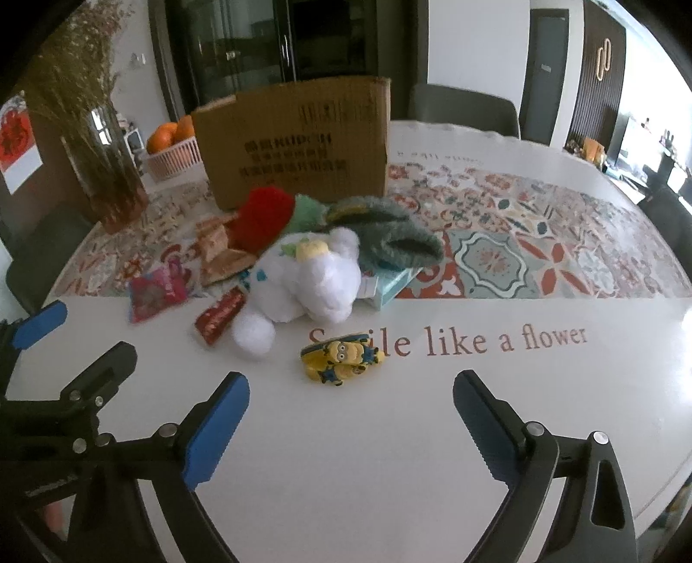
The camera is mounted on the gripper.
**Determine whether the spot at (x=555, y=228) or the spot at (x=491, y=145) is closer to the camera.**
the spot at (x=555, y=228)

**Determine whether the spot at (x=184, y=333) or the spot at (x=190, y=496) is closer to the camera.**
the spot at (x=190, y=496)

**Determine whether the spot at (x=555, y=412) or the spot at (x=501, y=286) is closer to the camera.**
the spot at (x=555, y=412)

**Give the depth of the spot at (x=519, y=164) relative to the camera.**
about 439 mm

